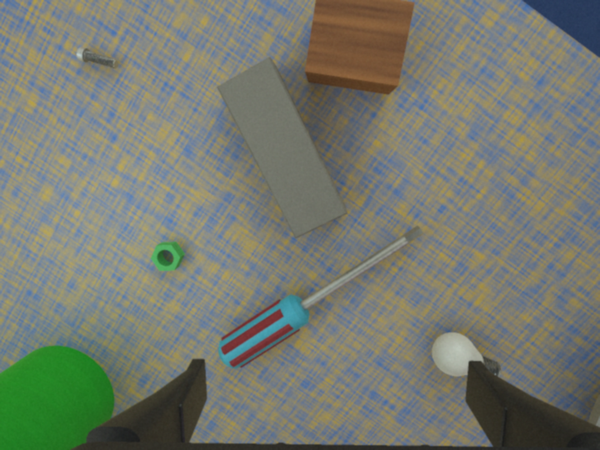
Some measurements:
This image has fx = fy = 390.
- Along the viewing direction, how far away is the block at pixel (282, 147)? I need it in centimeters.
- Around 20.3 cm.
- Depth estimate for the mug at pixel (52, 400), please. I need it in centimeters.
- 22.4 cm from the camera.
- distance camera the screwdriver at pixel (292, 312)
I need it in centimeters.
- Maybe 22.6 cm.
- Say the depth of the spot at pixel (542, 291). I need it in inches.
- It's roughly 9.2 in from the lens.
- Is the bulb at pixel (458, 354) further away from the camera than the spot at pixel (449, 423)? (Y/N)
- N
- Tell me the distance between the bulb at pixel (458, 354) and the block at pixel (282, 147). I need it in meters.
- That's roughly 0.150 m.
